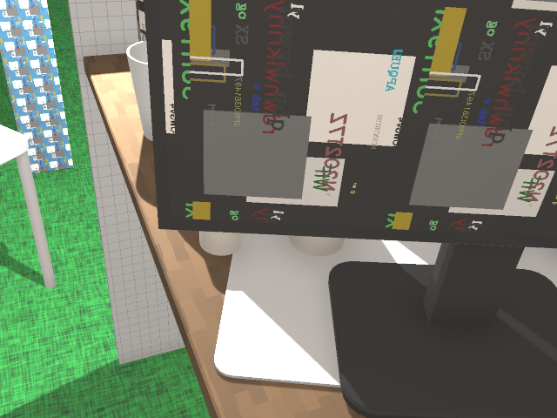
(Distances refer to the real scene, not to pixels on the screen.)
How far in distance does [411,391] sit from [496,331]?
0.358 ft

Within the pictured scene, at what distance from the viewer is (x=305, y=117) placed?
0.365 meters

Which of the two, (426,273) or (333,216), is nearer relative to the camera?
(333,216)

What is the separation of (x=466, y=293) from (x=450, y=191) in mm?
116

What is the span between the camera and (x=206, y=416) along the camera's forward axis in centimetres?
129.6

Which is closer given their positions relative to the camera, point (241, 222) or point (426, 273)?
point (241, 222)

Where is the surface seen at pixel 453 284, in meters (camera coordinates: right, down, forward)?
(0.143, 0.062, 0.468)

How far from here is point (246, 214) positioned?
0.411 meters

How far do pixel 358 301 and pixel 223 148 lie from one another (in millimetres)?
210

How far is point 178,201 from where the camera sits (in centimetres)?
40.3

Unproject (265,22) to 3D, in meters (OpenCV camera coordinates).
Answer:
(-0.007, -0.107, 0.329)

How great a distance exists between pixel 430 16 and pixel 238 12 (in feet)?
0.362

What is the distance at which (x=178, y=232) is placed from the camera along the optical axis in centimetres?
59.0

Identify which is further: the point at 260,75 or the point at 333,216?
the point at 333,216

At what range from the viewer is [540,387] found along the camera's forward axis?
448mm

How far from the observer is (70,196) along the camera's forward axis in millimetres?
1932

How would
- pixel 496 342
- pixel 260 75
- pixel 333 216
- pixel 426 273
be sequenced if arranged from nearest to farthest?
pixel 260 75
pixel 333 216
pixel 496 342
pixel 426 273

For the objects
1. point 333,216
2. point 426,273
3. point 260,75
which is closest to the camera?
point 260,75

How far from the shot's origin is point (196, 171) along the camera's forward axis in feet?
1.274

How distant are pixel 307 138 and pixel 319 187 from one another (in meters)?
0.040

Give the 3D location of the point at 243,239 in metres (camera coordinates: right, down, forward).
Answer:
(-0.036, 0.031, 0.585)

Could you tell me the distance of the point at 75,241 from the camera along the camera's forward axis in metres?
1.747

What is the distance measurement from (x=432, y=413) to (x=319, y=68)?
263 millimetres
